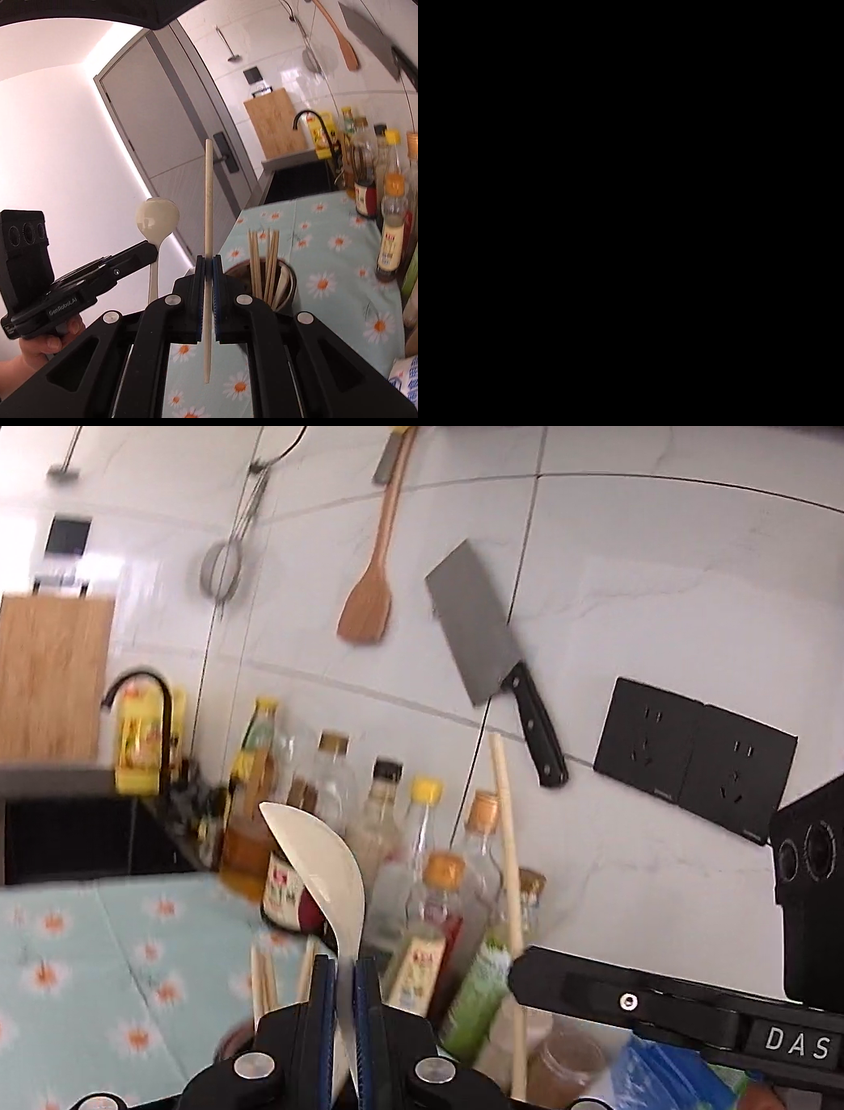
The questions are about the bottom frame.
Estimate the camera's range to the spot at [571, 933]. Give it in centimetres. 43.8 cm.
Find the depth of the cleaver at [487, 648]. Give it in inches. 20.0 in.
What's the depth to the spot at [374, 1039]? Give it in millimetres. 80 mm.
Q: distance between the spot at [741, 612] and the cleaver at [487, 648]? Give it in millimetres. 259 mm.
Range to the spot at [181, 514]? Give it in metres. 0.905 m.
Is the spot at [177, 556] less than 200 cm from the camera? Yes.
